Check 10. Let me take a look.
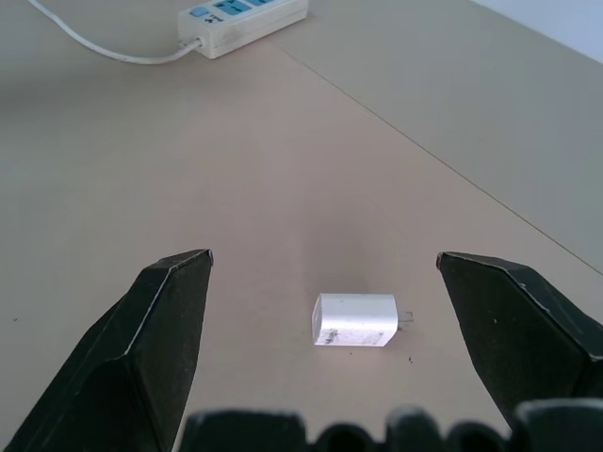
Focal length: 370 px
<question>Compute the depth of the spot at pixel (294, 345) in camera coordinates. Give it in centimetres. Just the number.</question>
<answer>23.7</answer>
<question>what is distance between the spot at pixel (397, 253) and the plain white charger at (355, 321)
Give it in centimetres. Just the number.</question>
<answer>8.9</answer>
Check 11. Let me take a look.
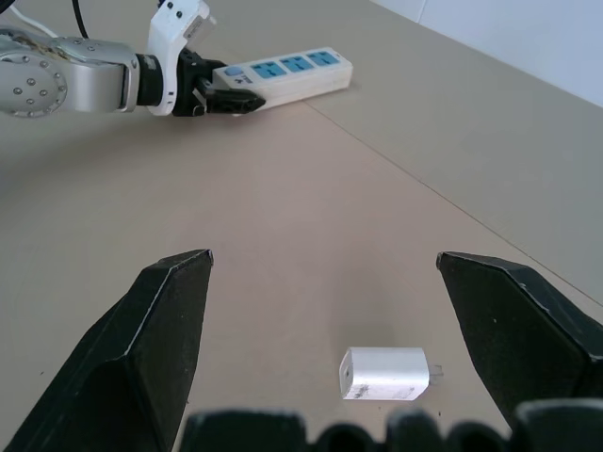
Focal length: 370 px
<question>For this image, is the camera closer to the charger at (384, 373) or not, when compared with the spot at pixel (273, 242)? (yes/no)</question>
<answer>Yes</answer>
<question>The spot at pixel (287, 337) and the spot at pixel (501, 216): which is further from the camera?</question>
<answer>spot at pixel (501, 216)</answer>
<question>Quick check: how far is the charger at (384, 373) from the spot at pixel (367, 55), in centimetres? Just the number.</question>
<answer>50.2</answer>
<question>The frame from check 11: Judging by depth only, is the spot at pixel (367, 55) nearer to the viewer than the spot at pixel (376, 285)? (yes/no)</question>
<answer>No</answer>
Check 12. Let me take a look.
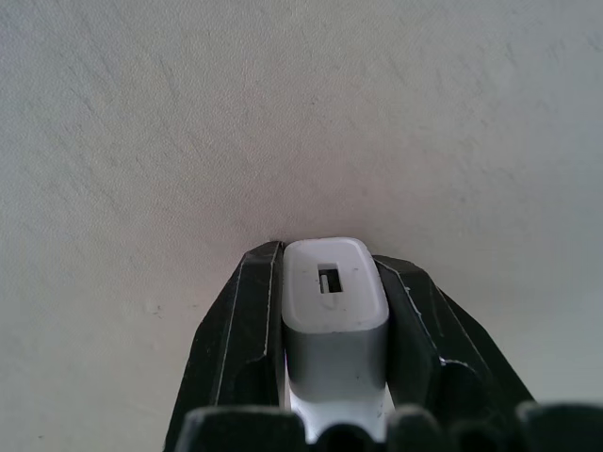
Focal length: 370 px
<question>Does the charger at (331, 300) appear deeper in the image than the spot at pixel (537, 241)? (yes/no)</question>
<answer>No</answer>
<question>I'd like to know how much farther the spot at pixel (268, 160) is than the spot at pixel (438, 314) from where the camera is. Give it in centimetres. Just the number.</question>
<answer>2.5</answer>
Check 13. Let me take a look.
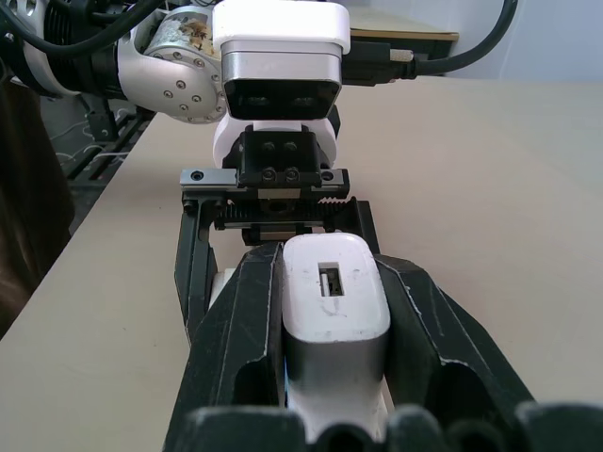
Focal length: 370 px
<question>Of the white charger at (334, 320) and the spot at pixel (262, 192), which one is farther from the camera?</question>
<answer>spot at pixel (262, 192)</answer>
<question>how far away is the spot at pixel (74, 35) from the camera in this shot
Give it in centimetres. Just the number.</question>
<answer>20.7</answer>
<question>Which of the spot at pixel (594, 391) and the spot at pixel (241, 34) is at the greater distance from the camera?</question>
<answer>spot at pixel (594, 391)</answer>
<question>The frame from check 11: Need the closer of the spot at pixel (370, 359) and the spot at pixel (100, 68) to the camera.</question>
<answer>spot at pixel (370, 359)</answer>
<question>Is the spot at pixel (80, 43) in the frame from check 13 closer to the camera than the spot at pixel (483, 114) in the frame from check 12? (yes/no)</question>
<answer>No</answer>
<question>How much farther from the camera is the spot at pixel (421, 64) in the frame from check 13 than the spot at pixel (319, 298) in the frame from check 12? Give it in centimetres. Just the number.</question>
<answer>6.0</answer>
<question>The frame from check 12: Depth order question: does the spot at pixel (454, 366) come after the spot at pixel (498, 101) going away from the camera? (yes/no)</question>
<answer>No</answer>
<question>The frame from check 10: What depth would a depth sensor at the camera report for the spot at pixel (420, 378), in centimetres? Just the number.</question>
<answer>23.0</answer>
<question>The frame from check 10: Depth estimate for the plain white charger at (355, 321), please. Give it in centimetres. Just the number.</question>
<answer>21.9</answer>
